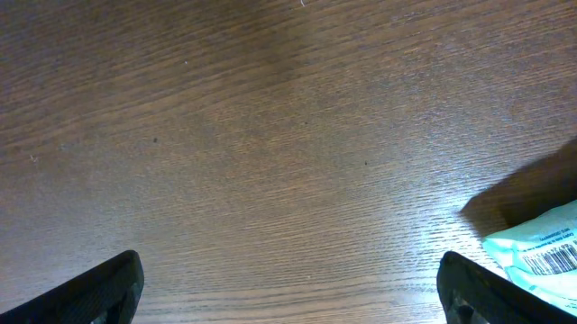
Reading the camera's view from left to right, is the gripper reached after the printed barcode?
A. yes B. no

B

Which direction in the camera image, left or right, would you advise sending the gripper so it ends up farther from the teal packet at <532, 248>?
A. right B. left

B

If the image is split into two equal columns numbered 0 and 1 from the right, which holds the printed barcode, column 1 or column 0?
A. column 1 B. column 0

B

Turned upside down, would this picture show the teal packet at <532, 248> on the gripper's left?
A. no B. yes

B

